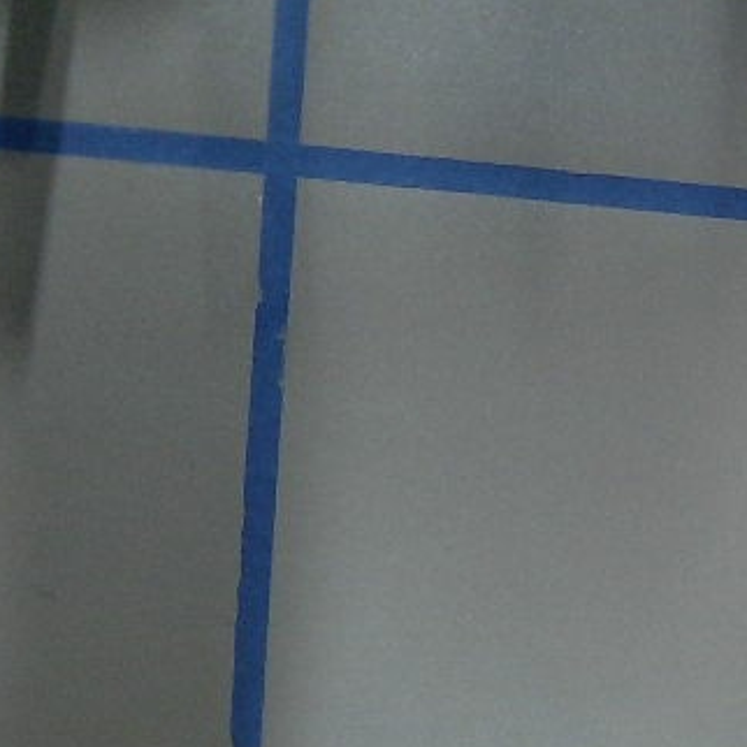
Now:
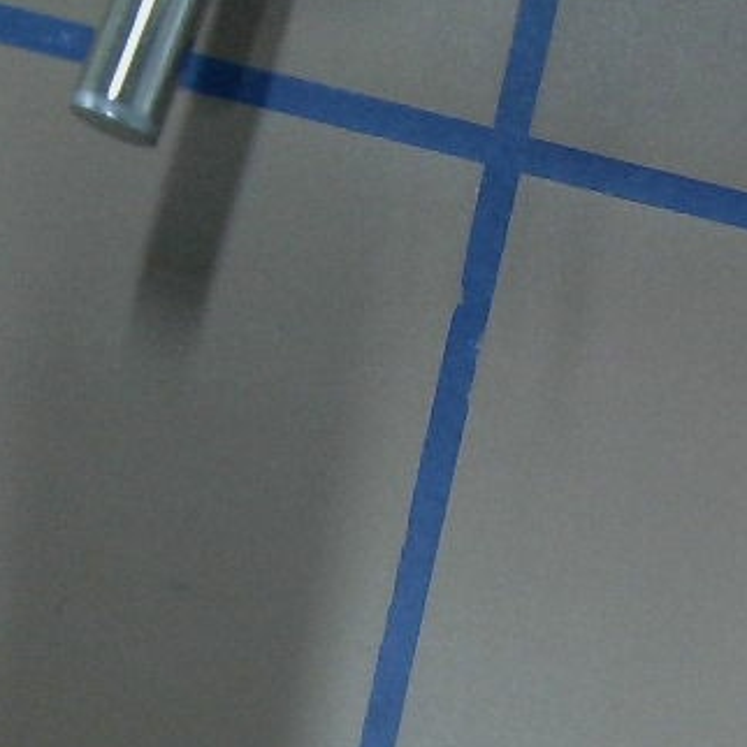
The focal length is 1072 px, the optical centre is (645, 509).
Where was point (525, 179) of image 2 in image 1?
[302, 182]
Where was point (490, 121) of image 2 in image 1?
[262, 135]
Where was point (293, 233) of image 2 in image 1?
[100, 261]
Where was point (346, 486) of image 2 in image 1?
[182, 482]
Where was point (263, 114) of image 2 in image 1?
[60, 160]
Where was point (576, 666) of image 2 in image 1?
[418, 619]
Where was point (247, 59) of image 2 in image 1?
[37, 113]
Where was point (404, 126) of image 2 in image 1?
[187, 151]
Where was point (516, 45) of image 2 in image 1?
[277, 64]
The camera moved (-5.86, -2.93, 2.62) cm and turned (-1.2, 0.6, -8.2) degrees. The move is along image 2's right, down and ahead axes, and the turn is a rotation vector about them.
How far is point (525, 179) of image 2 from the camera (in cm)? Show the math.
In image 1: (302, 182)
Lens distortion: small
Corrected for the turn = (302, 182) rotated by (1.2, -0.6, 8.2) degrees = (339, 109)
Parallax in x = 339 - 525 = -186 px
Pixels from centre = 339 - 645 = -306 px
Depth = (focal length * move right - pixels from centre * move ahead) / parallax = (1072 * (-5.86) - (-306) * 2.62) / (-186) = (-6281.92 - (-801.72)) / (-186) = -5480.2 / (-186) = 29.5 cm
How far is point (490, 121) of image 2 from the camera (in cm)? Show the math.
In image 1: (262, 135)
Lens distortion: small
Corrected for the turn = (262, 135) rotated by (1.2, -0.6, 8.2) degrees = (306, 56)
Parallax in x = 306 - 490 = -184 px
Pixels from centre = 306 - 645 = -339 px
Depth = (focal length * move right - pixels from centre * move ahead) / parallax = (1072 * (-5.86) - (-339) * 2.62) / (-184) = (-6281.92 - (-888.18)) / (-184) = -5393.74 / (-184) = 29.3 cm
